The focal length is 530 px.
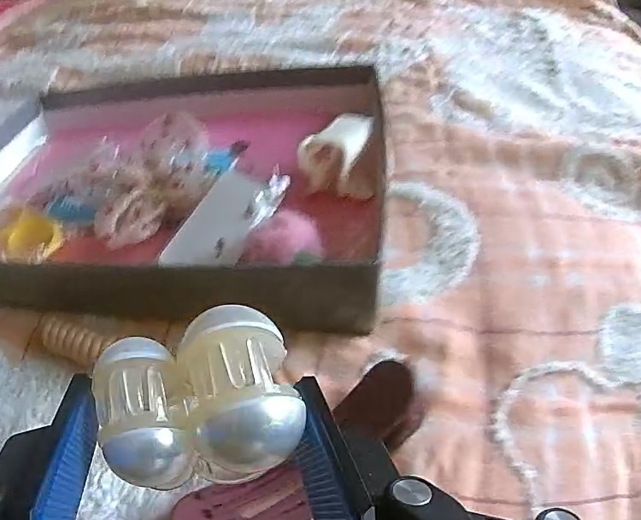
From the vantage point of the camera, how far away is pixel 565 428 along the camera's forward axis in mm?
195

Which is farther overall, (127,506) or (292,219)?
(292,219)

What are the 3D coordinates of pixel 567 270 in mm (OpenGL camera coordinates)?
(132, -5, -254)

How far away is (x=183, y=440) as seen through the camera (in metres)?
0.10

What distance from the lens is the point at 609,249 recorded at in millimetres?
264

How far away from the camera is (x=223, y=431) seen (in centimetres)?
9.8

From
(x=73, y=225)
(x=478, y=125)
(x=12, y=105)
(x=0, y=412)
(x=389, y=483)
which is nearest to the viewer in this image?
(x=389, y=483)

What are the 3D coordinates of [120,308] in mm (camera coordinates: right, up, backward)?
(-97, -24, -242)

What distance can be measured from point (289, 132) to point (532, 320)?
21.9cm

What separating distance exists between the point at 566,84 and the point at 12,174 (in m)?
0.49

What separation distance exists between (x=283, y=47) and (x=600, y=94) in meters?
0.32

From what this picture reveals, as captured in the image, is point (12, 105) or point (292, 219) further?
point (12, 105)

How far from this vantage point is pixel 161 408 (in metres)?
0.10

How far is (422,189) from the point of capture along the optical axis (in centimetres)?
31.0

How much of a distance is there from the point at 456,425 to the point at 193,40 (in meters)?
0.53

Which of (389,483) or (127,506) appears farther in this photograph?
(127,506)

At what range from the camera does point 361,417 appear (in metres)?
0.19

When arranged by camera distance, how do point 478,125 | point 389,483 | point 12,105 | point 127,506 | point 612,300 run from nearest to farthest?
point 389,483, point 127,506, point 612,300, point 478,125, point 12,105

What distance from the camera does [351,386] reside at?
8.56 inches

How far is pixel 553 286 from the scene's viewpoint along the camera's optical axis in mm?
247

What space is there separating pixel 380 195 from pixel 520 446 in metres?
0.14

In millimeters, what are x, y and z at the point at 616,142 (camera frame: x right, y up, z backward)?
(228, 84, -342)

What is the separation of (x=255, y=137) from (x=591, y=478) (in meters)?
0.30
